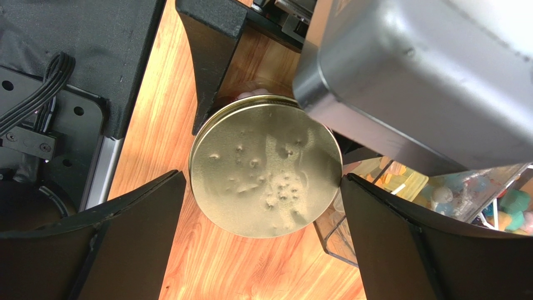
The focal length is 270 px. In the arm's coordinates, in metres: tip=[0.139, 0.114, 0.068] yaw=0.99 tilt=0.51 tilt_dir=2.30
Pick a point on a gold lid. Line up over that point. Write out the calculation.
Gold lid: at (265, 165)
Going straight down, the gripper lands at: (261, 180)
Offset right in the image ≈ 0.002 m
Offset up in the image ≈ 0.010 m
Image right, in the arm's axes = (cos(yaw), sin(yaw)) = (cos(0.99), sin(0.99)) = (0.549, 0.836)
Image up, in the arm's axes = (-sin(yaw), cos(yaw)) = (-0.836, 0.549)
Move = offset right * image right + offset up * image up = 0.002 * (0.549, 0.836) + 0.010 * (-0.836, 0.549) = (-0.007, 0.007) m
Goal = tip + move = (0.139, 0.114) + (-0.007, 0.007) = (0.132, 0.121) m
Length of the move = sqrt((-0.007)^2 + 0.007^2) = 0.010 m
Lined up already (within 0.02 m)? 0.010 < 0.02, so yes
